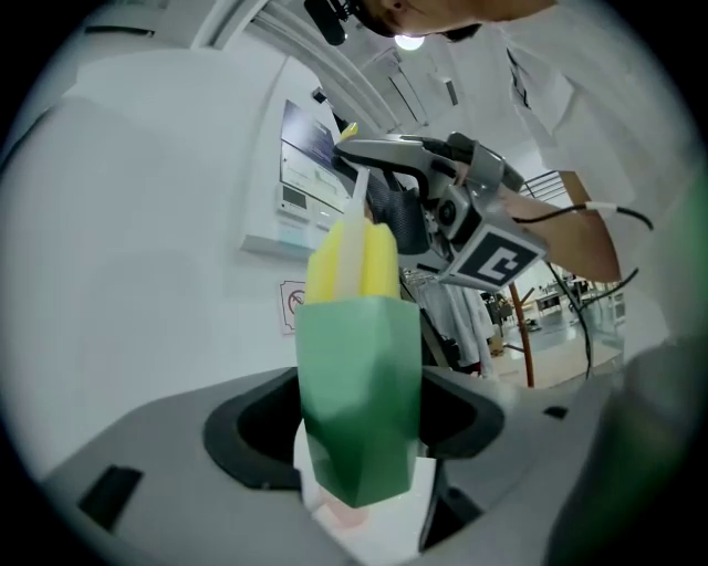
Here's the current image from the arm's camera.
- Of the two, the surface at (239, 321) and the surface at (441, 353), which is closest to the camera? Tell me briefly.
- Going with the surface at (239, 321).
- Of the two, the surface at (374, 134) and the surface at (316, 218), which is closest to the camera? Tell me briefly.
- Going with the surface at (374, 134).
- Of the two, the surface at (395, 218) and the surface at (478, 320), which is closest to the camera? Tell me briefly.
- Going with the surface at (395, 218).
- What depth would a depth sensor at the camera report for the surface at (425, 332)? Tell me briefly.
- It's roughly 522 millimetres from the lens.
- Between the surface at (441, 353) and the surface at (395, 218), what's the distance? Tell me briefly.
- Estimated: 498 millimetres.
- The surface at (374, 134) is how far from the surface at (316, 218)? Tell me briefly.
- The distance is about 320 millimetres.
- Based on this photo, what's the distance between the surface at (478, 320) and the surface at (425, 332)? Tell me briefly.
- They're about 764 millimetres apart.
